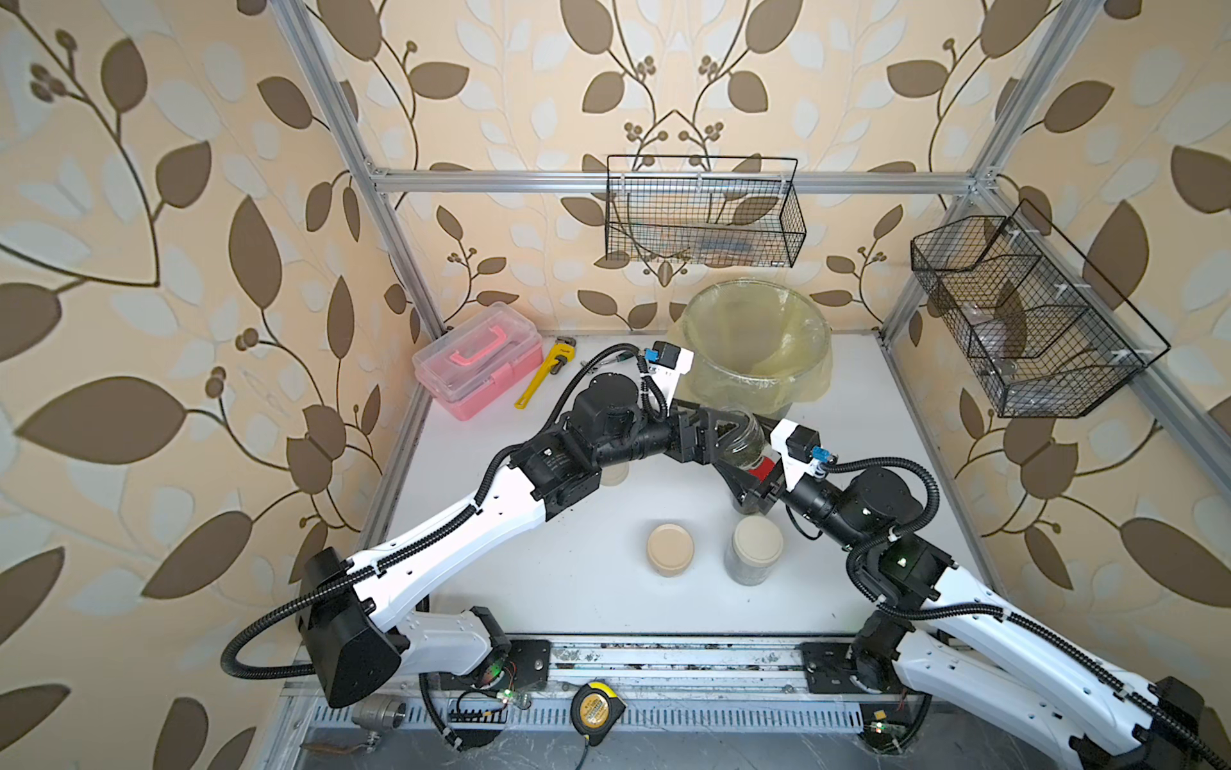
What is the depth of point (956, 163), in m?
0.916
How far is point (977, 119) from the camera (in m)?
0.852
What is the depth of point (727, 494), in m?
0.948
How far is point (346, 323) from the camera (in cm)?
91.0
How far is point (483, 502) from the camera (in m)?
0.475
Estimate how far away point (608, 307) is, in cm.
121.0
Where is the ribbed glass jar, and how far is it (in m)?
(740, 448), 0.612 m
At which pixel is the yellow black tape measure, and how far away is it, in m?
(595, 708), 0.696 m
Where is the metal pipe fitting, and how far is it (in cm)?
(376, 713), 68.2 cm
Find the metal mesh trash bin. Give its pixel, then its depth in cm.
(766, 348), 95.0 cm
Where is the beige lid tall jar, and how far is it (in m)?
(756, 541), 0.760 m
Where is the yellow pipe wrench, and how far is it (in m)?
(565, 348), 1.175 m
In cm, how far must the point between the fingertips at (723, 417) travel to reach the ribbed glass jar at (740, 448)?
5.9
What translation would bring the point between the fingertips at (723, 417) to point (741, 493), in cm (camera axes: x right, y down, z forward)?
1.8, 9.8, -3.1
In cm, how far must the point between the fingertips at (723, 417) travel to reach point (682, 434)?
10.9
